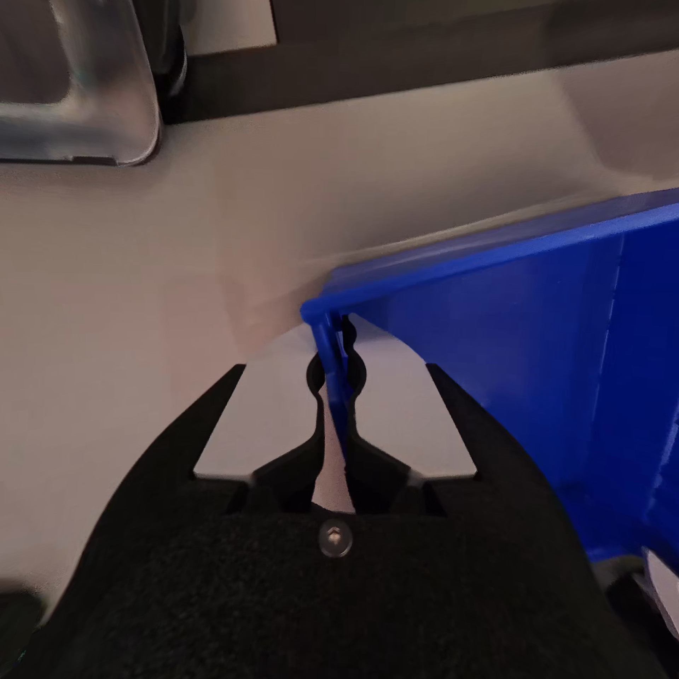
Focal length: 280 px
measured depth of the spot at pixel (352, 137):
0.15 m
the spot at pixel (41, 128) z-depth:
0.12 m
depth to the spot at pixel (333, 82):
0.14 m
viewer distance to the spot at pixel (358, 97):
0.14 m
